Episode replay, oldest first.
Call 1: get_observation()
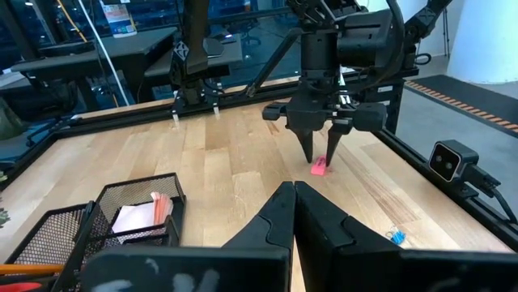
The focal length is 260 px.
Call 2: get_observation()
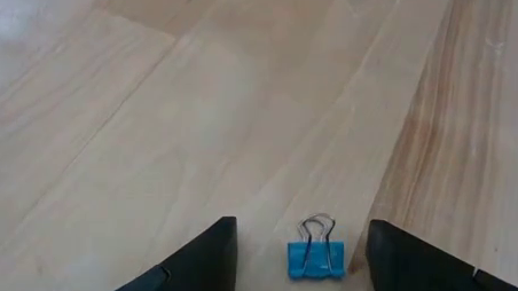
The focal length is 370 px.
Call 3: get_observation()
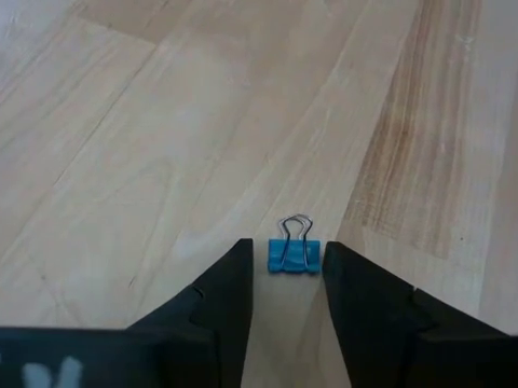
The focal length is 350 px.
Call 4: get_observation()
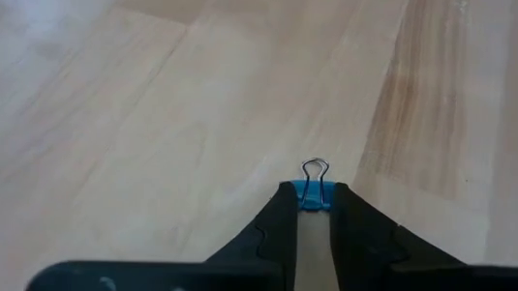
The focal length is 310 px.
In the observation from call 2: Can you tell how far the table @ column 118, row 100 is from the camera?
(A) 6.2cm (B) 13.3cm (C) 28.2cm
B
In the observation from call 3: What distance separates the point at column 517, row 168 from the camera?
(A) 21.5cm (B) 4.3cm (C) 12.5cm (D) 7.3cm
C
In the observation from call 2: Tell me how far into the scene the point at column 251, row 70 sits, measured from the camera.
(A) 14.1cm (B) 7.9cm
A
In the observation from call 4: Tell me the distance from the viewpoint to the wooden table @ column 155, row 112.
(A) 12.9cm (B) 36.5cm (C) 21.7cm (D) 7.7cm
A
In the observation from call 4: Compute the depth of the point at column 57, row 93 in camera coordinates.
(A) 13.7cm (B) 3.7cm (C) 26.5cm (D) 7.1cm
A
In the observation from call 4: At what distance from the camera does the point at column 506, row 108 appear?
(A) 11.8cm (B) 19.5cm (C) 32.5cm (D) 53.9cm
A
